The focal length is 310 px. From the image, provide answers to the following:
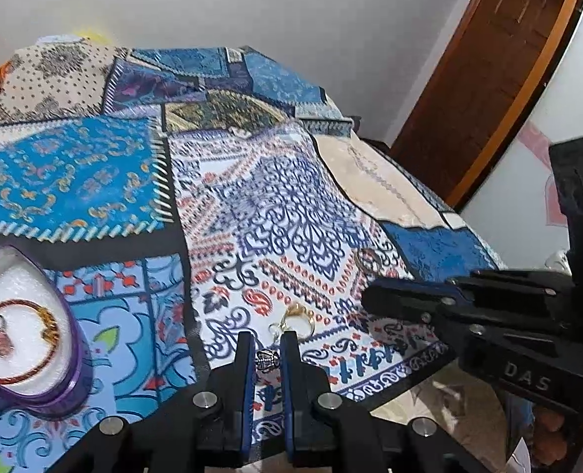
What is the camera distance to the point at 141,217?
0.226m

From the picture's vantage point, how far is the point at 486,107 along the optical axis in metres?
1.443

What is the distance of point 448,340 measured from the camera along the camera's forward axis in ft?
0.346

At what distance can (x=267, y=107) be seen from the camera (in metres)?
0.529

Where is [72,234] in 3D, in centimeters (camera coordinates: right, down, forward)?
(-16.5, -0.5, 18.9)

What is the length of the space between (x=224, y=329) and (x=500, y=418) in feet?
0.547

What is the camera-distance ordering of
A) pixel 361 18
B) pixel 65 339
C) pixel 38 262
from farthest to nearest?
pixel 361 18 > pixel 38 262 > pixel 65 339

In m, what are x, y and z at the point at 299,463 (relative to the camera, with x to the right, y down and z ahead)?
(0.003, 0.058, 0.062)

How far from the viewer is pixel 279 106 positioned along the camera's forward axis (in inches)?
24.48

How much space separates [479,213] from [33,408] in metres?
1.437

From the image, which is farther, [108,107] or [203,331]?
[108,107]

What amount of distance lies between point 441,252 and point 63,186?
1.177ft

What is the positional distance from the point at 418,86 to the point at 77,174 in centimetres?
230.4

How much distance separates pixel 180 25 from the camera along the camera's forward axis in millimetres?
1086

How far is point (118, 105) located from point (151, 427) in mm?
571

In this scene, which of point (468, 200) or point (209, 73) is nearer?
point (209, 73)

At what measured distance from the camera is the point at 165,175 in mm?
262

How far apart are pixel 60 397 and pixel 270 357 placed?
0.345 feet

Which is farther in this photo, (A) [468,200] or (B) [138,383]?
(A) [468,200]

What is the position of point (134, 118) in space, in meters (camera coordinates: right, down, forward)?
(-0.220, -0.176, 0.374)

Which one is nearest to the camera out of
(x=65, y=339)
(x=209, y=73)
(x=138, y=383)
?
(x=65, y=339)

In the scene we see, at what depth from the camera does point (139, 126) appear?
35.9 centimetres

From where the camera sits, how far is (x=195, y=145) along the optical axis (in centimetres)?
30.6
